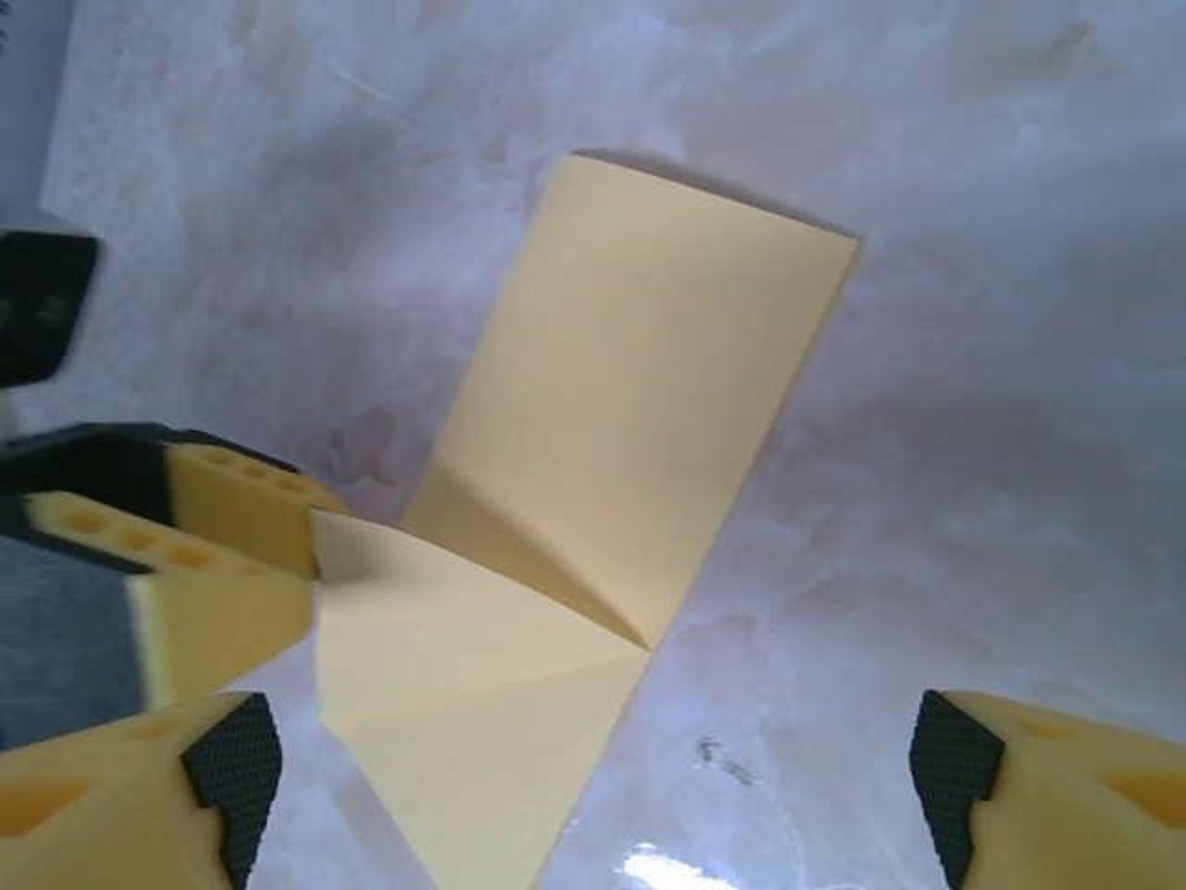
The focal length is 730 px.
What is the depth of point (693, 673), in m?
0.163
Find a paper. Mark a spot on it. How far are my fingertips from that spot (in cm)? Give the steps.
Where the fingertips would meet: at (598, 728), depth ≈ 9.3 cm
Paper: at (488, 635), depth ≈ 19.9 cm
Ahead = object depth - fingertip depth = 19.9 - 9.3 = 10.6 cm
Right of the fingertips ≈ -2.9 cm
Down from the fingertips ≈ 1.4 cm
Distance = √(ahead² + right² + down²) = √(10.6² + (-2.9)² + 1.4²) = 11.1 cm
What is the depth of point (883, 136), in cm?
15.3
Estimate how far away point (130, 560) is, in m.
0.154
